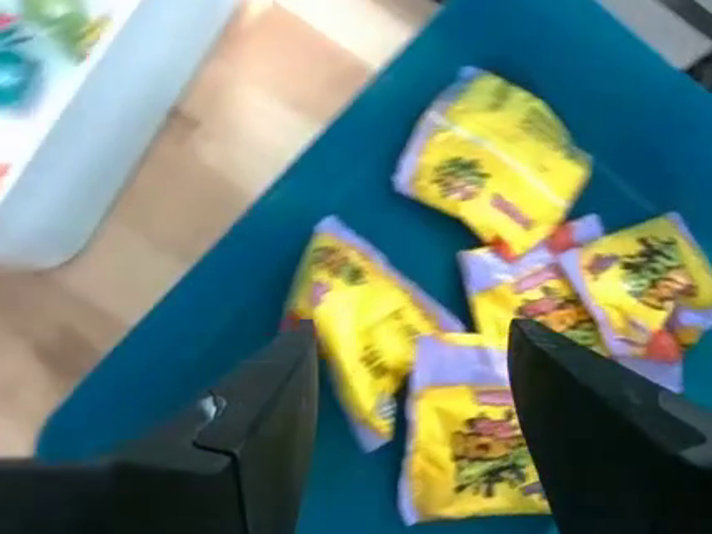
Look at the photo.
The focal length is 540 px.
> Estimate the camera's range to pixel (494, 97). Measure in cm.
Approx. 25.6 cm
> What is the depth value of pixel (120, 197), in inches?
Approx. 9.4 in
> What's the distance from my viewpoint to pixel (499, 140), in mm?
Approx. 249 mm
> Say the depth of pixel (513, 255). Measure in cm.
Approx. 24.2 cm
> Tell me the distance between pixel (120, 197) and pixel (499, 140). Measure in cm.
Approx. 17.2 cm
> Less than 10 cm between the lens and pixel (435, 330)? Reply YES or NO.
NO
